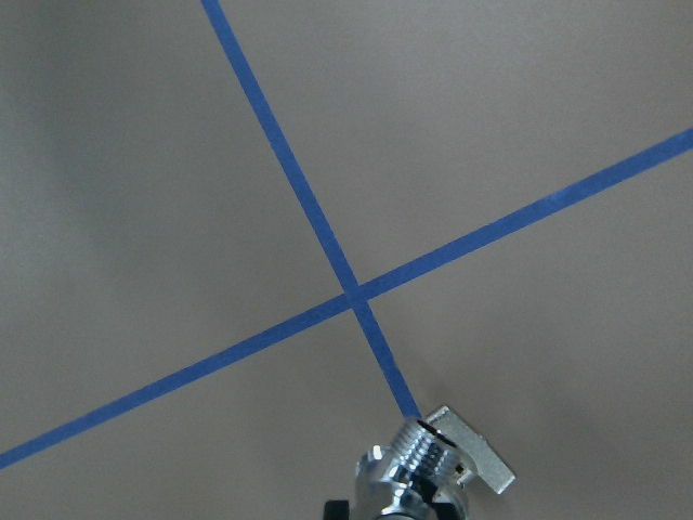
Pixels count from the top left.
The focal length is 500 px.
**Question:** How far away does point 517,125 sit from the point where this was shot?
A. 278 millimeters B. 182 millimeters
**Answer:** A. 278 millimeters

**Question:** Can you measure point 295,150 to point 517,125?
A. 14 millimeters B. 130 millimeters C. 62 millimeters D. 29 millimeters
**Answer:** B. 130 millimeters

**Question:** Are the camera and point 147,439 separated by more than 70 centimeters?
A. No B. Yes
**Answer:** A. No

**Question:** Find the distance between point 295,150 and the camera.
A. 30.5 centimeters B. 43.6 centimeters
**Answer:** A. 30.5 centimeters

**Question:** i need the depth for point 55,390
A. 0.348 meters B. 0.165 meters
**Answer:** A. 0.348 meters

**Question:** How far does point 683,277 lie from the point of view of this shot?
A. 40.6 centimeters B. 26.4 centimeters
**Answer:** B. 26.4 centimeters

